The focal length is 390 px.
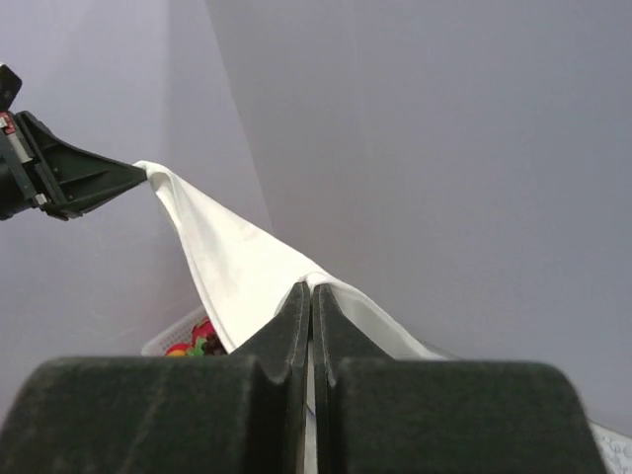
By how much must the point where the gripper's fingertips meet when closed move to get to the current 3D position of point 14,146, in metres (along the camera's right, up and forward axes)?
(-0.278, 0.107, 0.205)

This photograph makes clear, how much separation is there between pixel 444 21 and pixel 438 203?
28.9 centimetres

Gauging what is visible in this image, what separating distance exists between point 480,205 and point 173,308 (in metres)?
0.75

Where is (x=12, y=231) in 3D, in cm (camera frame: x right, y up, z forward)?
(-55.6, 1.8, 70.2)

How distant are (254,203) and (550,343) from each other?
0.76m

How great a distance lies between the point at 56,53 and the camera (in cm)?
68.5

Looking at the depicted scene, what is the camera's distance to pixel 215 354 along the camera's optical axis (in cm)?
83.3

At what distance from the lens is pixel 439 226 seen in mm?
715

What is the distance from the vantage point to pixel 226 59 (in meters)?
0.92

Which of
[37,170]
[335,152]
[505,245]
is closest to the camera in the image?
[37,170]

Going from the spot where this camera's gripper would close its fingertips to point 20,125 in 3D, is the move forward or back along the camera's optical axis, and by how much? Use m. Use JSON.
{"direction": "forward", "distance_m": 0.209}

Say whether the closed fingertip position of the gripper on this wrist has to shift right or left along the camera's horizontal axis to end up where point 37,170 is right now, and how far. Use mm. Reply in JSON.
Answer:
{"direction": "left", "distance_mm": 262}

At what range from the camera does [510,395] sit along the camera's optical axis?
0.106ft

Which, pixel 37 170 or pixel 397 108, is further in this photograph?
pixel 397 108

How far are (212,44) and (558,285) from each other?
2.777ft

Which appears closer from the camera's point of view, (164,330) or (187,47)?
(187,47)

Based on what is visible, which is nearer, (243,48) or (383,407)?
(383,407)

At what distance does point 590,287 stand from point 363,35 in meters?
0.53

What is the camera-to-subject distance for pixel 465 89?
0.56 meters

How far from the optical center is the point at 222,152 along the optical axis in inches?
37.85

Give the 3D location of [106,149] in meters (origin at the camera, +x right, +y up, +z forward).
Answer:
(-0.425, 0.185, 0.778)

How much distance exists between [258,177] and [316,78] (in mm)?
374

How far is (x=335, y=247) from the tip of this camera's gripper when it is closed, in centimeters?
82.6

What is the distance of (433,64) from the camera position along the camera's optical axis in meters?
0.58

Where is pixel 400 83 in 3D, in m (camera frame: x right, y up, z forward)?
(0.138, 0.259, 0.634)

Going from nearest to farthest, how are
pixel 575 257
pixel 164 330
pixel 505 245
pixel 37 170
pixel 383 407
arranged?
pixel 383 407 < pixel 37 170 < pixel 575 257 < pixel 505 245 < pixel 164 330

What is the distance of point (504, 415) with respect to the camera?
0.03 metres
